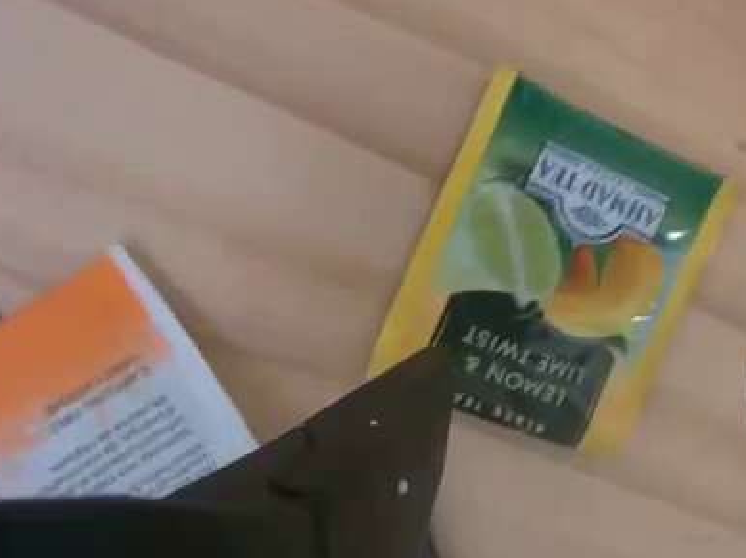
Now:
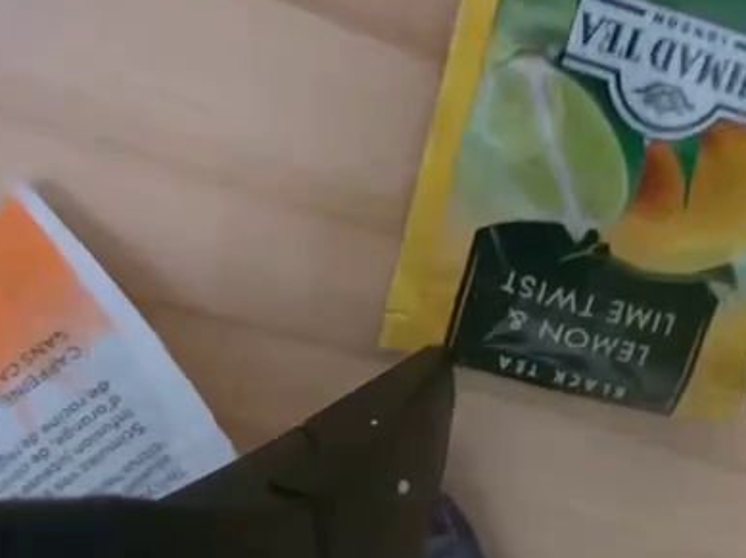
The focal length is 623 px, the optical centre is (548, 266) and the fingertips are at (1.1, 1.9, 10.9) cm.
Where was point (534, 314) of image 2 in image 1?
[485, 359]
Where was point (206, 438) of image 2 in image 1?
[239, 441]
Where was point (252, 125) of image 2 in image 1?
[292, 213]
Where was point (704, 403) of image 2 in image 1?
[599, 440]
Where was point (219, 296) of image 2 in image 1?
[253, 337]
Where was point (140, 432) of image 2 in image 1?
[189, 434]
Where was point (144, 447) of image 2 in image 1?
[189, 445]
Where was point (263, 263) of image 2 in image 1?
[289, 313]
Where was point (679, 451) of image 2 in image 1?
[581, 474]
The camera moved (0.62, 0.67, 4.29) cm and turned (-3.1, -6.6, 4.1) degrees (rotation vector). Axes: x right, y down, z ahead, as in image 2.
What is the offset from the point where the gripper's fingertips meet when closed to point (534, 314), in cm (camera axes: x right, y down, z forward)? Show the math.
In image 1: (485, 359)
Lens distortion: small
With the camera's turn undone = (485, 359) rotated by (3.1, 6.6, -4.1) degrees = (563, 326)
Parallax in x = 563 − 534 = 29 px
Pixels from centre = 563 − 548 = 15 px
Depth = (focal length × move right − pixels from centre × move ahead) ÷ parallax = (623 × 0.62 − 15 × 4.29) ÷ 29 = (386.26 − 64.35) ÷ 29 = 321.91 ÷ 29 = 11.1 cm
Right of the camera = (x − centre x) × depth ÷ focal length = (534 − 548) × 11.1 ÷ 623 = -0.2 cm
Down from the camera = (y − centre y) × depth ÷ focal length = (314 − 266) × 11.1 ÷ 623 = 0.9 cm
Offset = (right, down, depth) − fingertips = (-0.2, 0.9, 11.1) − (1.1, 1.9, 10.9) = (-1.3, -1.0, 0.2) cm
Between the fingers? maybe
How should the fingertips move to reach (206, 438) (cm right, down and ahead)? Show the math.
In image 1: (239, 441)
Lens distortion: small
With the camera's turn undone = (239, 441) rotated by (3.1, 6.6, -4.1) degrees = (339, 416)
Parallax in x = 339 − 206 = 133 px
Pixels from centre = 339 − 548 = -209 px
Depth = (focal length × move right − pixels from centre × move ahead) ÷ parallax = (623 × 0.62 − (-209) × 4.29) ÷ 133 = (386.26 − (-896.61)) ÷ 133 = 1282.87 ÷ 133 = 9.6 cm
Right of the camera = (x − centre x) × depth ÷ focal length = (206 − 548) × 9.6 ÷ 623 = -5.3 cm
Down from the camera = (y − centre y) × depth ÷ focal length = (438 − 266) × 9.6 ÷ 623 = 2.7 cm
Offset = (right, down, depth) − fingertips = (-5.3, 2.7, 9.6) − (1.1, 1.9, 10.9) = (-6.4, 0.8, -1.3) cm
Between the fingers? no
